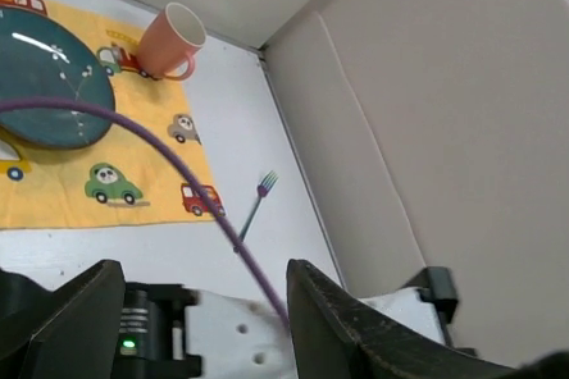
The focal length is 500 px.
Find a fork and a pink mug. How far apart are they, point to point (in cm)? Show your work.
Fork: pixel (271, 179), depth ≈ 94.0 cm
Pink mug: pixel (173, 39), depth ≈ 76.0 cm
Offset in the image plane ≈ 26.1 cm
Depth offset = 94.0 − 76.0 = 18.0 cm
Straight-line distance = √(offset in the image plane² + depth offset²) = √(26.1² + 18.0²) = 31.7 cm
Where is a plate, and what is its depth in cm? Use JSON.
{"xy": [10, 51], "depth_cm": 64.0}
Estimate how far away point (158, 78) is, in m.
0.840
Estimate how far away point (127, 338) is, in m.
0.314
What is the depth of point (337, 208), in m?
1.042
